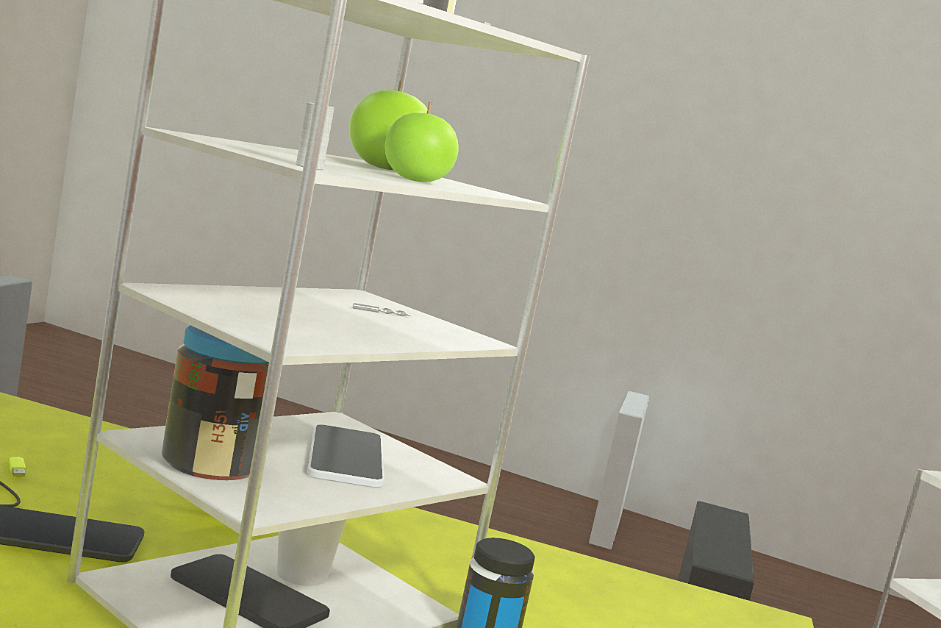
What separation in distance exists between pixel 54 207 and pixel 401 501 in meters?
4.540

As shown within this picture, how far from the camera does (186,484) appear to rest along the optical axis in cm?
90.2

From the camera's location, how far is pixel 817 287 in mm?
3845

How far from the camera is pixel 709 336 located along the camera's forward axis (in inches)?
157.58

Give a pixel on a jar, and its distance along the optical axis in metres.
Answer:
(497, 585), 1.001 metres

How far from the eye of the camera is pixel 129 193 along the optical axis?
0.942m

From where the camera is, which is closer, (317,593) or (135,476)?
(317,593)

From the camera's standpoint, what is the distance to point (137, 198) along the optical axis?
16.122ft

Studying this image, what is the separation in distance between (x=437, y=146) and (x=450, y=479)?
0.326 metres

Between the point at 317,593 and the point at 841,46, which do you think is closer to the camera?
the point at 317,593

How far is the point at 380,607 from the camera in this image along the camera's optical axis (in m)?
1.067

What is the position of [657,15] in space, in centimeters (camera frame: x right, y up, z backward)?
(68.2, 108.6, -397.6)

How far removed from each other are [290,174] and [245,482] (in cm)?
28.6

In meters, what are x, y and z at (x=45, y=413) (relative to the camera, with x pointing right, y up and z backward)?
(-0.561, -0.131, -1.440)

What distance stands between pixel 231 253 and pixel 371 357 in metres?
3.991

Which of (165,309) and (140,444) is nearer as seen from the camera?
(165,309)

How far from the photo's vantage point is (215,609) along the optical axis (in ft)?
3.261

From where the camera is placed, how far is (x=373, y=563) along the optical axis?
1.164 metres
